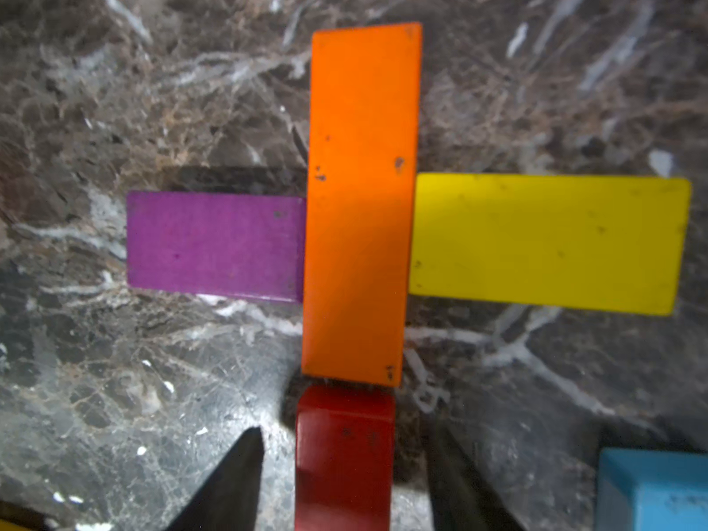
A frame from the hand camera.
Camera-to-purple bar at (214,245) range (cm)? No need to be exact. About 9cm.
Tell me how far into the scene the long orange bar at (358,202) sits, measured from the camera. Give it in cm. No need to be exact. About 8cm from the camera.
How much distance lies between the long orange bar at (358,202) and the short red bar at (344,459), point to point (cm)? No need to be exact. It comes to 7cm.
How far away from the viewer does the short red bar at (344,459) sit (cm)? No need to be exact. It's 9cm away.
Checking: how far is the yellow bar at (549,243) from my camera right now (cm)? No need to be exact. That's 8cm.
